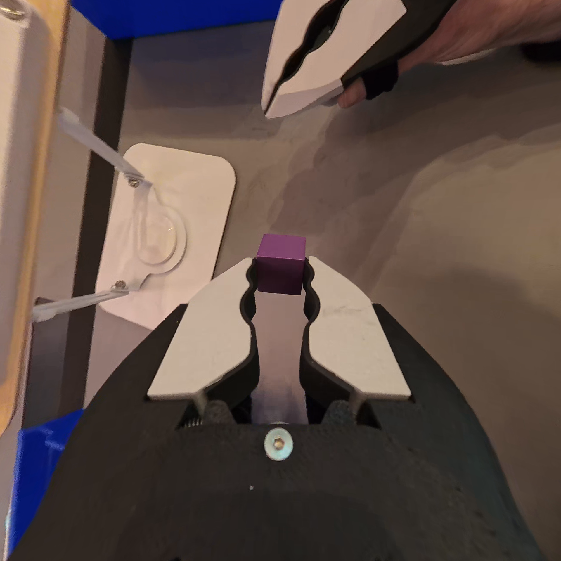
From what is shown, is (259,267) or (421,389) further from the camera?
(259,267)

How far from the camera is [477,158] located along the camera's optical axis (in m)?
0.214

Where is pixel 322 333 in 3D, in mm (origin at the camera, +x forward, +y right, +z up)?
(80, 14, -18)

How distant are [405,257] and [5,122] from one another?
28.8cm

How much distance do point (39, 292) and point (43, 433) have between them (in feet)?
0.727

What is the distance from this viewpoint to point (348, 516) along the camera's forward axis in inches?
1.57

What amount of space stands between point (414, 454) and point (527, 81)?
12.52 inches

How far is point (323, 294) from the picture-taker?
0.098 metres

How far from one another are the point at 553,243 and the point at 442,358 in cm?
13.4

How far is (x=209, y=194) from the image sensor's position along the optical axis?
28.0 cm

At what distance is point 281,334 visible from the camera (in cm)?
26.5

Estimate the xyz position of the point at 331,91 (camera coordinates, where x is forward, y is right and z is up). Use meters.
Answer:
(0.150, 0.032, 0.121)

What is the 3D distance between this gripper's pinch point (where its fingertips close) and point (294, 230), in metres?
0.125

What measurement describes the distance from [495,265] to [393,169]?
0.129m

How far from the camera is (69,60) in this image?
0.334 metres

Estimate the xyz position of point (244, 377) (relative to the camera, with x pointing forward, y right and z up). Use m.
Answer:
(0.071, -0.011, -0.029)

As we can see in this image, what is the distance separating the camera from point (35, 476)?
244 millimetres

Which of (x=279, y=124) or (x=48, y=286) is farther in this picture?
(x=48, y=286)

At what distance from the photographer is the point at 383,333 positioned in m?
0.080

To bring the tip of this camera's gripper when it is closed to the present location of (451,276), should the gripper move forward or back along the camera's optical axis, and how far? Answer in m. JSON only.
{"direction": "forward", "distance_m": 0.079}

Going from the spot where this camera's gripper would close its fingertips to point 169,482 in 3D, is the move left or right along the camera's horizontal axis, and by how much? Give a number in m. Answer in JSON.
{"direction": "left", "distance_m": 0.020}

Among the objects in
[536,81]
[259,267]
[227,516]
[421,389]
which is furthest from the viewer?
[536,81]

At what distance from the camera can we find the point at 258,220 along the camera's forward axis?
269mm

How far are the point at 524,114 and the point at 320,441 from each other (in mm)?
311

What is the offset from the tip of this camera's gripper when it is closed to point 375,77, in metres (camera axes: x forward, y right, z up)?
(0.010, 0.062, 0.121)

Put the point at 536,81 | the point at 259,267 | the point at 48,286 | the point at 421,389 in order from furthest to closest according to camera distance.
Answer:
1. the point at 48,286
2. the point at 536,81
3. the point at 259,267
4. the point at 421,389
